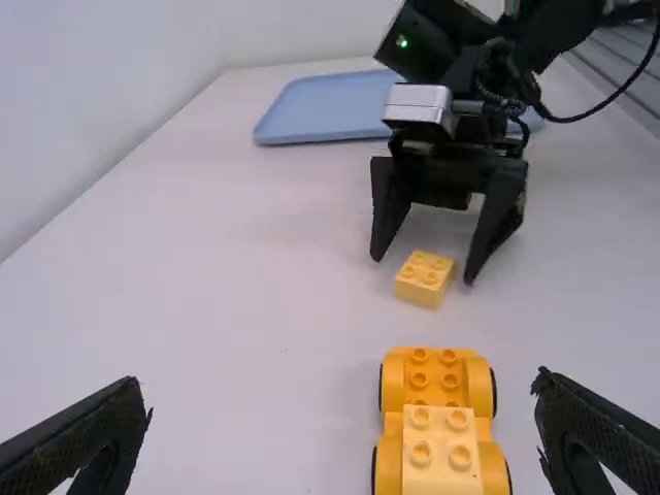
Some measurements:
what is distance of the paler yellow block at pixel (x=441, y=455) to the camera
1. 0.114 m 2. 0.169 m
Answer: 2. 0.169 m
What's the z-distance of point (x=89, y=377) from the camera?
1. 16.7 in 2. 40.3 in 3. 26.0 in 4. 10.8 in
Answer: 4. 10.8 in
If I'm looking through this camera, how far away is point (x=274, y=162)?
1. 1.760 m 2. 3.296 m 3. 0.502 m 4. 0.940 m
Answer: 3. 0.502 m
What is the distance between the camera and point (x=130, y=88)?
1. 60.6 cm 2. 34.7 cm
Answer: 1. 60.6 cm
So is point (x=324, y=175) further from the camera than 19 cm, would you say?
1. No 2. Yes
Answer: 2. Yes
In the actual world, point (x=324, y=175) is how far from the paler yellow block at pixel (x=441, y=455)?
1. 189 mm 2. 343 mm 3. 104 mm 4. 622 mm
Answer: 2. 343 mm
